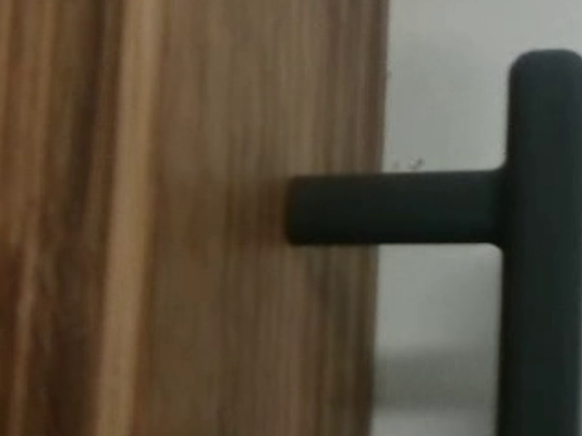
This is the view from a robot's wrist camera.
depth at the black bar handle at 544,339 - 18.4 centimetres.
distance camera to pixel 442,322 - 26.8 centimetres.
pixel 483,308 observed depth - 26.5 centimetres.
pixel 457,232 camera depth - 19.8 centimetres.
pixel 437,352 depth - 26.7 centimetres.
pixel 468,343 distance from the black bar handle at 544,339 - 8.2 centimetres.
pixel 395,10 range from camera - 28.9 centimetres.
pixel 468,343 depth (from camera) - 26.5 centimetres.
